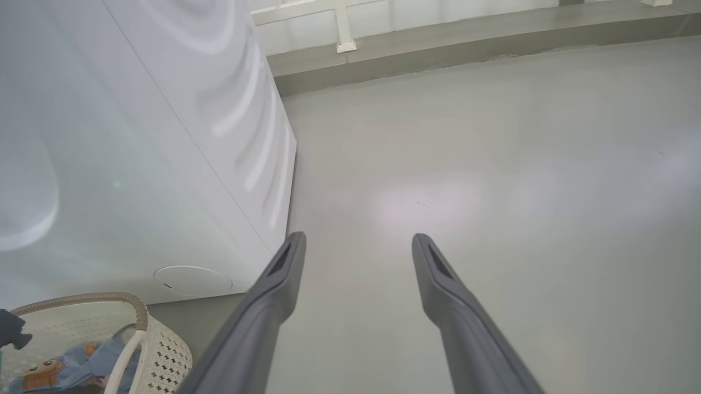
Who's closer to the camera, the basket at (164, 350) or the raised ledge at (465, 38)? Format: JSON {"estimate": "basket"}
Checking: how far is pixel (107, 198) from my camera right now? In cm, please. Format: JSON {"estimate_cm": 25.5}
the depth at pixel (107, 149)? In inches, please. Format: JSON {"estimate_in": 8.5}
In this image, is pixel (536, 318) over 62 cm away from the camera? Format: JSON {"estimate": false}
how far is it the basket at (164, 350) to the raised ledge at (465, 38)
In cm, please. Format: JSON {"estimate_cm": 107.4}
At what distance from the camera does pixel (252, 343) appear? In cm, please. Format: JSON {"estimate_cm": 5.6}
